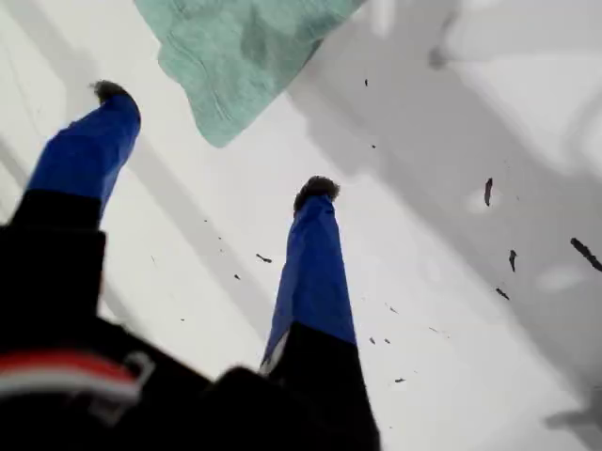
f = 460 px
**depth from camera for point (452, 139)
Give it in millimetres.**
180 millimetres

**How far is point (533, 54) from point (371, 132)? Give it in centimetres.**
6.5 centimetres

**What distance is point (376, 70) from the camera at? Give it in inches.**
7.2 inches

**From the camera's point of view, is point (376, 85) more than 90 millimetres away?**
yep

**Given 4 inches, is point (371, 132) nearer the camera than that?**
nope

